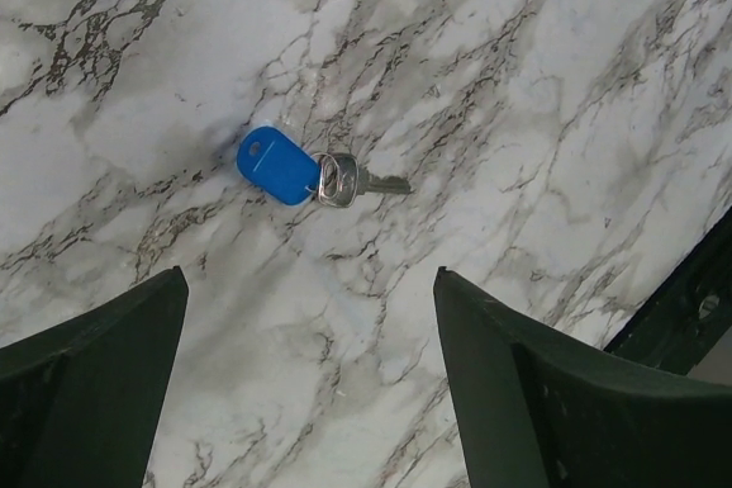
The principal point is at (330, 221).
- in camera coordinates (x forward, y right, z up), what is the position of the silver key? use cm.
= (22.7, 0.7, 1.9)
- In cm, how far is the blue tag from the fingertips along x, y and z, given camera axes x forward, y right, z up? Positive values mean it lies in that axis's positive direction from the fingertips.
= (4.5, -1.6, 4.2)
